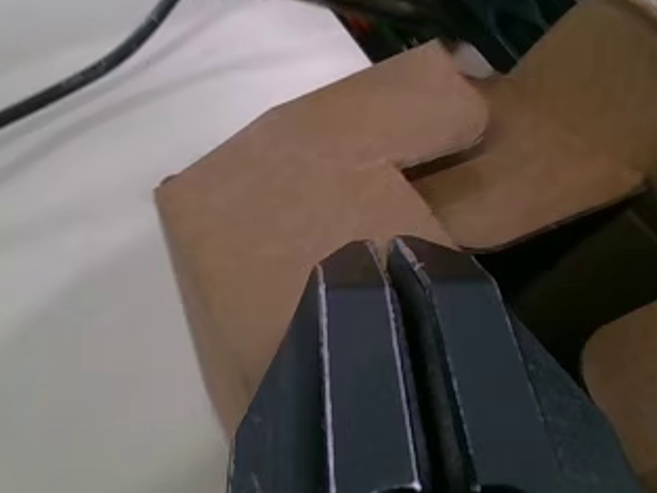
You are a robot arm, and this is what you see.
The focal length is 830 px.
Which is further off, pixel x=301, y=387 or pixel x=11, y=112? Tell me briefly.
I'd go with pixel x=11, y=112.
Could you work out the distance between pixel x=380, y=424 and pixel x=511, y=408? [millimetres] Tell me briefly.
roughly 12 millimetres
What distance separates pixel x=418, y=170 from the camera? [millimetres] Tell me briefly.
Estimated at 122 millimetres.
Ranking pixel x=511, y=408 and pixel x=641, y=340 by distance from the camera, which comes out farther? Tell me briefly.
The more distant is pixel x=641, y=340.
